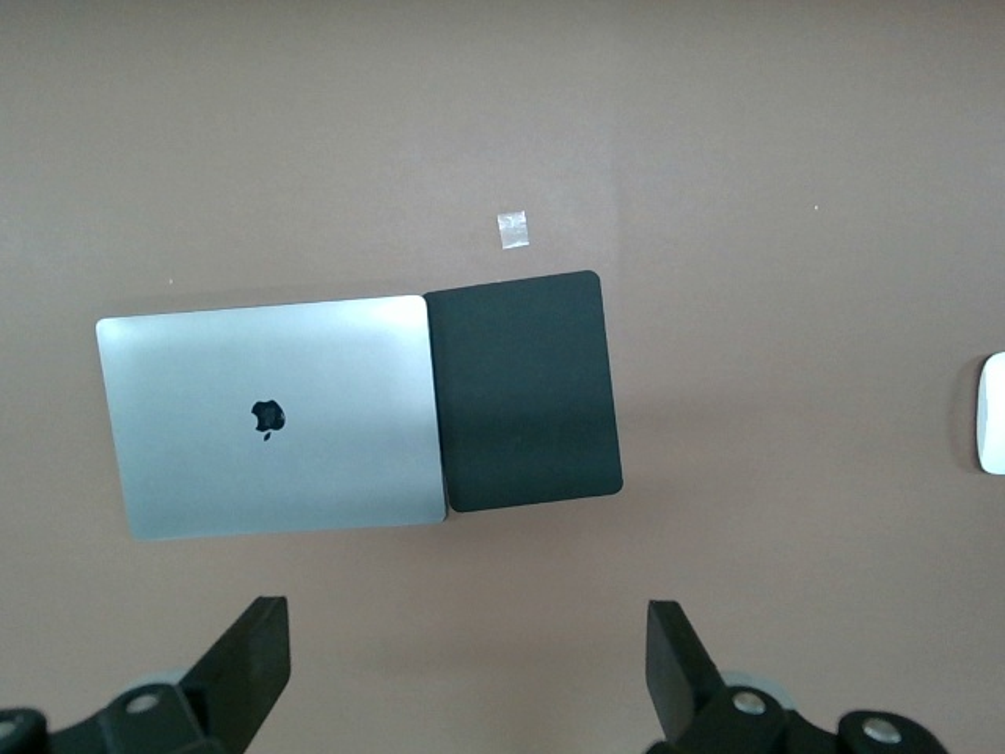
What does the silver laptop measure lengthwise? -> 29.8cm.
